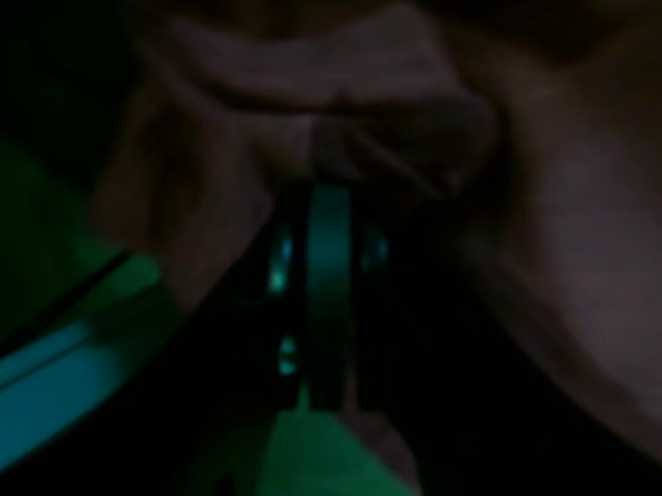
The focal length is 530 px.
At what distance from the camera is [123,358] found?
0.253 metres

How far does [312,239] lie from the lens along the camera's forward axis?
0.090m

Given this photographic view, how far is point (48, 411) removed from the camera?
0.710 feet

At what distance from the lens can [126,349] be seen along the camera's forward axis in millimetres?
257

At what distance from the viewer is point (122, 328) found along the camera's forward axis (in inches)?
10.27
